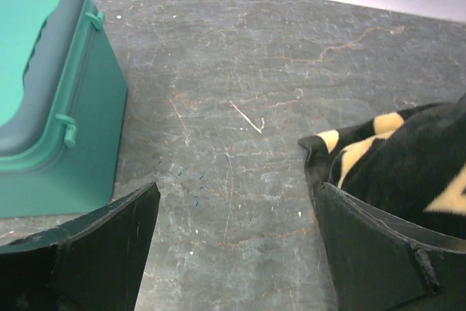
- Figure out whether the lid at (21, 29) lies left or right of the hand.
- Left
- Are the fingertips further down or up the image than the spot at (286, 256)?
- Up
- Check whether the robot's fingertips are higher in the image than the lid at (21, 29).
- No
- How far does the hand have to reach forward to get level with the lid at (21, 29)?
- Approximately 162 mm
